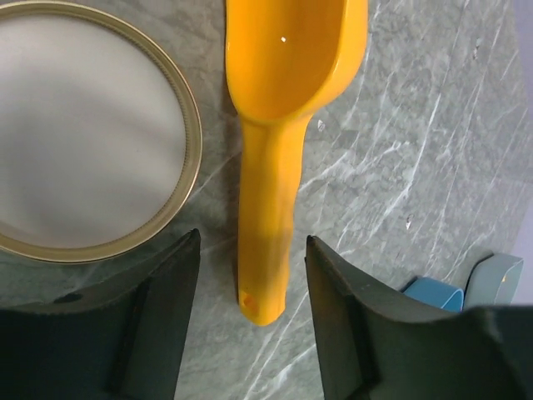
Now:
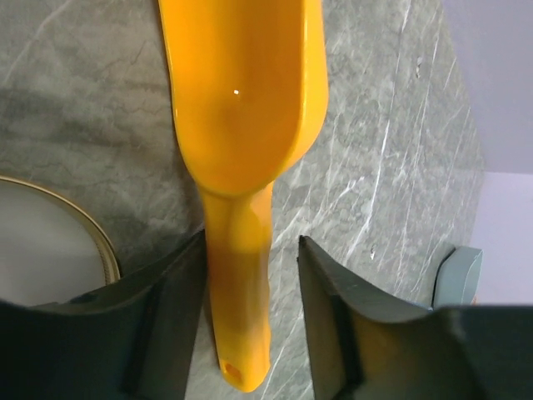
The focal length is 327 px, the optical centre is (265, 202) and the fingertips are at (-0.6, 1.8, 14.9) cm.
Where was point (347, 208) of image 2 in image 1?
[390, 168]
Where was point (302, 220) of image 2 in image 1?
[347, 163]
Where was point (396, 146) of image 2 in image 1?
[445, 122]
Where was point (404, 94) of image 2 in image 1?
[458, 72]
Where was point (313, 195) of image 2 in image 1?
[360, 142]
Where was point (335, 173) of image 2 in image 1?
[382, 129]
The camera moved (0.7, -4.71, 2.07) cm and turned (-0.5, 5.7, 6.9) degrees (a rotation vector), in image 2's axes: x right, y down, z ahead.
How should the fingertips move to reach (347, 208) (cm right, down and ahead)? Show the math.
Same point in image 1: (390, 168)
Lens distortion: small
Corrected for the turn = (390, 168) rotated by (0.5, -5.7, -6.9) degrees = (349, 154)
Parallax in y = 154 − 208 = -54 px
Pixels from centre = 154 − 202 = -48 px
Depth = (focal length × move down − pixels from centre × move ahead) ÷ parallax = (327 × (-4.71) − (-48) × 2.07) ÷ (-54) = (-1540.17 − (-99.36)) ÷ (-54) = -1440.81 ÷ (-54) = 26.7 cm
Right of the camera = (x − centre x) × depth ÷ focal length = (347 − 265) × 26.7 ÷ 327 = 6.7 cm
Down from the camera = (y − centre y) × depth ÷ focal length = (208 − 202) × 26.7 ÷ 327 = 0.5 cm
Offset = (right, down, depth) − fingertips = (6.7, 0.5, 26.7) − (-0.6, 1.8, 14.9) = (7.3, -1.3, 11.8) cm
Between the fingers? no
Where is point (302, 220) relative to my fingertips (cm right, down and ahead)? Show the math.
Same point in image 1: (347, 163)
Lens distortion: small
Corrected for the turn = (347, 163) rotated by (0.5, -5.7, -6.9) degrees = (308, 153)
Parallax in y = 153 − 220 = -67 px
Pixels from centre = 153 − 202 = -49 px
Depth = (focal length × move down − pixels from centre × move ahead) ÷ parallax = (327 × (-4.71) − (-49) × 2.07) ÷ (-67) = (-1540.17 − (-101.43)) ÷ (-67) = -1438.74 ÷ (-67) = 21.5 cm
Right of the camera = (x − centre x) × depth ÷ focal length = (302 − 265) × 21.5 ÷ 327 = 2.4 cm
Down from the camera = (y − centre y) × depth ÷ focal length = (220 − 202) × 21.5 ÷ 327 = 1.2 cm
Offset = (right, down, depth) − fingertips = (2.4, 1.2, 21.5) − (-0.6, 1.8, 14.9) = (3.0, -0.6, 6.6) cm
Between the fingers? no
